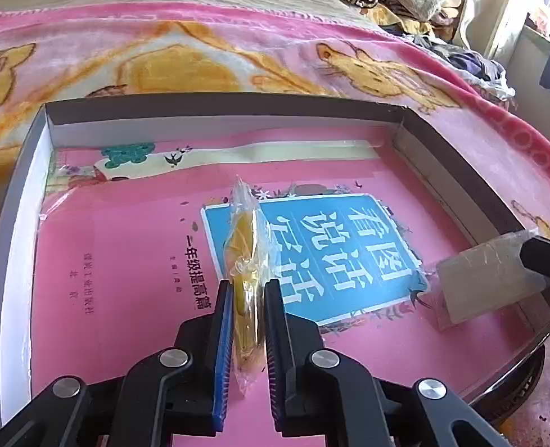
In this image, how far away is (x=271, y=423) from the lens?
123 millimetres

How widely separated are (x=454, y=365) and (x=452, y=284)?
48mm

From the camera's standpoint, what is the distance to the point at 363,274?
18.7cm

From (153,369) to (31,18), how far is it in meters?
0.58

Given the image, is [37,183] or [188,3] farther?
[188,3]

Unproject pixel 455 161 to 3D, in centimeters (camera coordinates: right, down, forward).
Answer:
(14.9, -4.9, 25.3)

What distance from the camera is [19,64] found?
0.28m

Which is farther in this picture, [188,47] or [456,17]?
[456,17]

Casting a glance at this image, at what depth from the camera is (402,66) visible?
515 mm

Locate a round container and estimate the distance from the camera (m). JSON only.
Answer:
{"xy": [512, 385], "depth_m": 0.132}

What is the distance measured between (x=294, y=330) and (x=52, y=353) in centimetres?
10.6

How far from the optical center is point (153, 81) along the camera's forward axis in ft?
0.97

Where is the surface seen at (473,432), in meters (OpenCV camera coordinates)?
(0.042, 0.043, 0.053)

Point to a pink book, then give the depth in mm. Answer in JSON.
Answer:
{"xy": [135, 279], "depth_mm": 154}

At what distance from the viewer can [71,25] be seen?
347mm

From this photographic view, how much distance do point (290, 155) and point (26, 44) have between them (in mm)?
370

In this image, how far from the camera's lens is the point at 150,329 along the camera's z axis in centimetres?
13.9

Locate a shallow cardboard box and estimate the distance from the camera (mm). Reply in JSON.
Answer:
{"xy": [20, 211], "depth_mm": 133}

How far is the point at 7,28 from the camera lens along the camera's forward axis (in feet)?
1.10

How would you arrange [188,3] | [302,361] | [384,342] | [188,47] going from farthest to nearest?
[188,3], [188,47], [384,342], [302,361]
